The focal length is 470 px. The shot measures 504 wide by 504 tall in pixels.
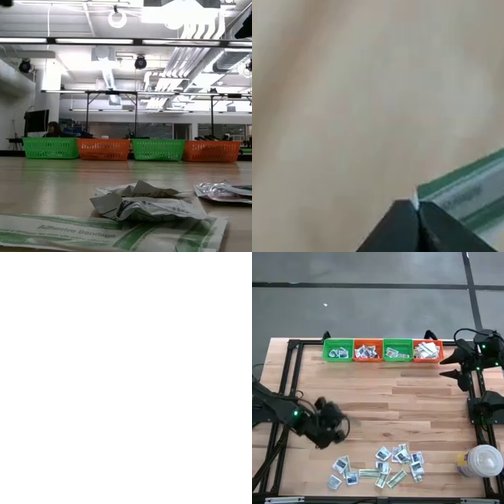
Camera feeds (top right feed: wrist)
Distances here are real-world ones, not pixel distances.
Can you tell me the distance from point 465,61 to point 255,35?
10.3 cm

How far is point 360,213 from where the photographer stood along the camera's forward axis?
208 millimetres

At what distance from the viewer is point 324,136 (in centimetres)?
21.6

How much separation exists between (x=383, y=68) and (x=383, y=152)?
0.135 ft

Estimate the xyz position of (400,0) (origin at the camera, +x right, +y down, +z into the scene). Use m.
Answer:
(0.011, -0.062, 0.234)

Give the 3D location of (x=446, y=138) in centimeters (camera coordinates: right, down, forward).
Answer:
(3.2, 0.6, 21.9)

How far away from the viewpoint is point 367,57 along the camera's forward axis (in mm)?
226

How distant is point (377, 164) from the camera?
0.214m

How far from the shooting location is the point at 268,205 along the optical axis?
0.678 ft

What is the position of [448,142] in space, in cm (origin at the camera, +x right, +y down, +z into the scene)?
(3.3, 0.8, 21.8)

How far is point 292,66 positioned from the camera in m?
0.223

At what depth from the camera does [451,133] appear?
21.9cm

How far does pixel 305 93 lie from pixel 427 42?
64 mm

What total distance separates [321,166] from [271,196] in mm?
26

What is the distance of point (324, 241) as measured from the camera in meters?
0.205

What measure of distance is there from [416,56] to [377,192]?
0.225ft

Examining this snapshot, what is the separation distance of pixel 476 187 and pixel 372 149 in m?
0.051

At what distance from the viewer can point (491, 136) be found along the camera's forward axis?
0.723ft
